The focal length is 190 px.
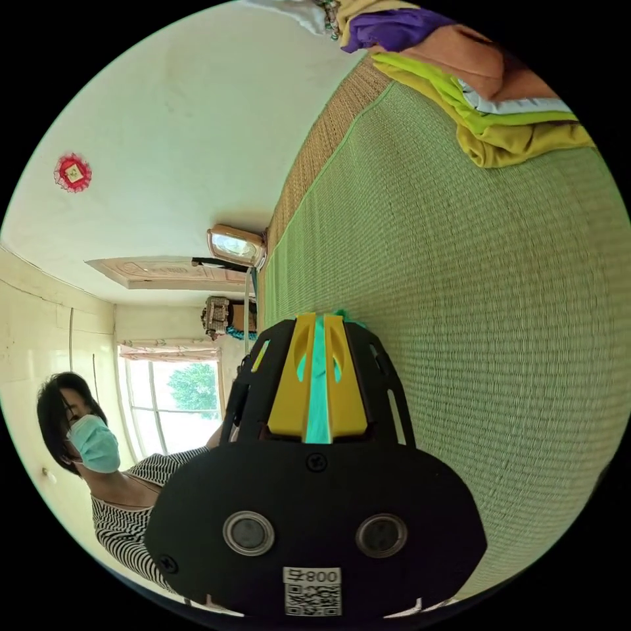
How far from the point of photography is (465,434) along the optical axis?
11.1 centimetres

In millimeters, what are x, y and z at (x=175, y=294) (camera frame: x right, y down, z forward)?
(-2109, -374, 2224)

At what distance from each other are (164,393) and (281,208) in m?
4.06

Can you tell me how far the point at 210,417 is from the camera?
311.4cm

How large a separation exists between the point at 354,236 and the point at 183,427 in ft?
14.97

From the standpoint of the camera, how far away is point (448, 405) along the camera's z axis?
0.434 ft

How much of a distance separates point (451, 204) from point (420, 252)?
58 mm

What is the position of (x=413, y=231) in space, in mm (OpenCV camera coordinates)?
(99, -93, 167)

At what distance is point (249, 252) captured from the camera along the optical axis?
1146 mm

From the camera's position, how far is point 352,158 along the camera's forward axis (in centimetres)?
24.7

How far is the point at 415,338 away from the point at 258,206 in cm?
97.1

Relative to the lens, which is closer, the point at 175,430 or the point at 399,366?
the point at 399,366

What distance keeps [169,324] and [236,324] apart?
1.50m

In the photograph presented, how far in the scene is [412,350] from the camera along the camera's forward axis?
0.17 meters

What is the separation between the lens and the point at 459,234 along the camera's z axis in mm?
123

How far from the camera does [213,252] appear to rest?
3.672 feet

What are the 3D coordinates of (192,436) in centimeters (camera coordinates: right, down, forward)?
(-270.5, 245.0, 292.6)

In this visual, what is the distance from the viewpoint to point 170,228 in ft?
2.77

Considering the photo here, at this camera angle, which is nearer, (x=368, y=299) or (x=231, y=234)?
(x=368, y=299)

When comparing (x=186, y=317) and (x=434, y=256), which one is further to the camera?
(x=186, y=317)

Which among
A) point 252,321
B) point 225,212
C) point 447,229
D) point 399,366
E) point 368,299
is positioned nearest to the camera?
point 447,229

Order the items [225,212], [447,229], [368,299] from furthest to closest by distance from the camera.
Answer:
[225,212]
[368,299]
[447,229]

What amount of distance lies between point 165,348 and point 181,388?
87.6 centimetres
